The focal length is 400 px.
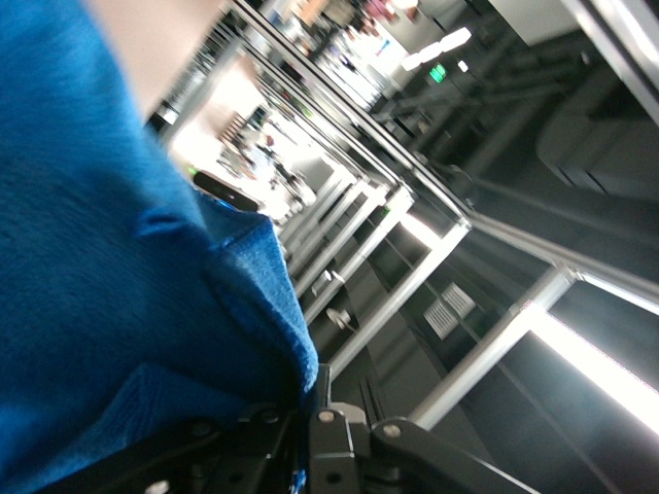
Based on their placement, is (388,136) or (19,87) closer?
(19,87)

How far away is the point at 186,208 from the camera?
0.422 ft

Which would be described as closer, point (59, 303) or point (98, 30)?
point (59, 303)

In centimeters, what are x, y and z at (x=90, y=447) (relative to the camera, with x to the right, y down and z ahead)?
(-7.0, 5.6, 11.3)

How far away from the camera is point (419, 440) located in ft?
0.34

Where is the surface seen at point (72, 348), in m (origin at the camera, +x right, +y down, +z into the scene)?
(-0.076, 0.028, 0.115)

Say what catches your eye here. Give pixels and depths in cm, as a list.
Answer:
- towel [114, 309]: 11.8 cm

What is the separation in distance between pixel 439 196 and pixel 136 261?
1.38 m

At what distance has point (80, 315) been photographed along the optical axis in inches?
4.53

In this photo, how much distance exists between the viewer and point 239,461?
9.0 centimetres

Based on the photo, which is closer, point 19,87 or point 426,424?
point 19,87

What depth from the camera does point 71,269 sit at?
115mm

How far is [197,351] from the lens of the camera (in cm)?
12.5

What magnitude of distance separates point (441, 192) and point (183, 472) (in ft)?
4.54

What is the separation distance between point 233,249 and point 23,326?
6.1 centimetres

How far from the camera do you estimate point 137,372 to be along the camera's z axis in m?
0.12

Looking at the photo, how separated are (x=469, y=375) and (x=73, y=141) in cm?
97.1

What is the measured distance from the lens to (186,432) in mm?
108
